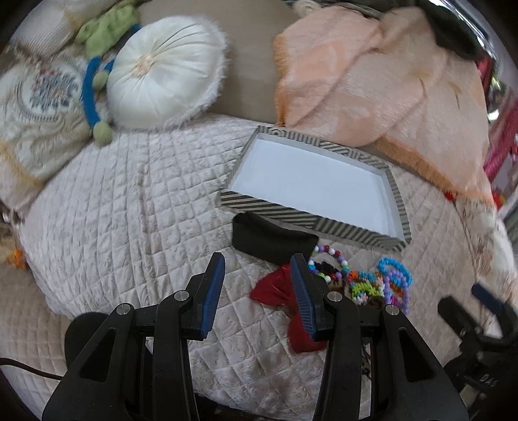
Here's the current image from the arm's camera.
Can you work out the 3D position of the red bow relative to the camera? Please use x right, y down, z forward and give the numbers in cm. [2.0, 8.8, 21.4]
